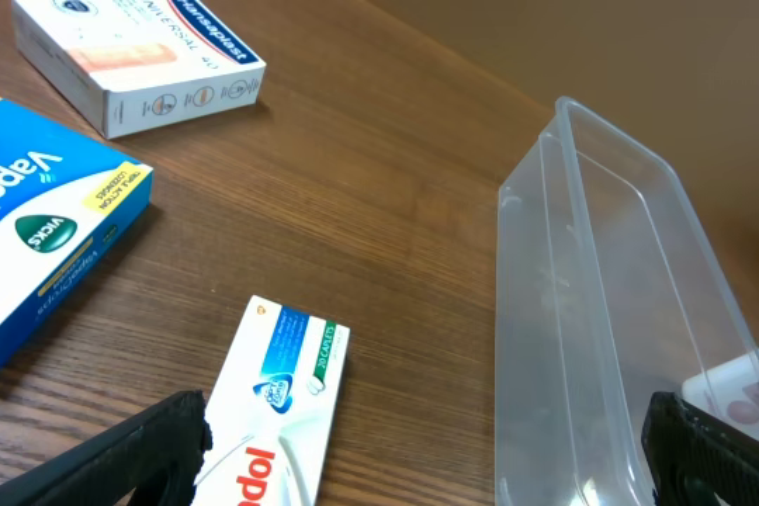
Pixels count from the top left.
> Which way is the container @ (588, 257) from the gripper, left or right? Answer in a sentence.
Pretty sure it's right.
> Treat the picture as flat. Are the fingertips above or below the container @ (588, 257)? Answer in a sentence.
The fingertips appear below the container @ (588, 257) in the picture.
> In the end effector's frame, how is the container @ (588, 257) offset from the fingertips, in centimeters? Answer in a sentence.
In the end effector's own frame, reaching the container @ (588, 257) takes a move of 8.4 centimeters right, 3.5 centimeters down and 14.4 centimeters forward.
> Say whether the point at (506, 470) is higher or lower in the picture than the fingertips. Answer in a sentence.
The point at (506, 470) is lower in the picture.
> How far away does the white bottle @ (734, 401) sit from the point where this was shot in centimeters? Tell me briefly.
Depth: 26.7 centimeters.
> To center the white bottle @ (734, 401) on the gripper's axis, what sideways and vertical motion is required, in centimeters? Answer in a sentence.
It's 18.1 centimeters right and 12.4 centimeters down in the gripper's frame.
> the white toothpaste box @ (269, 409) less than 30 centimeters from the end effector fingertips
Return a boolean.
True
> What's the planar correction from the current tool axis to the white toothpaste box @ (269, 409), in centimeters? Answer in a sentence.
Shift 6.5 centimeters left and 6.9 centimeters down.
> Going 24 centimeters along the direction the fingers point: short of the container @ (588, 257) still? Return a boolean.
False
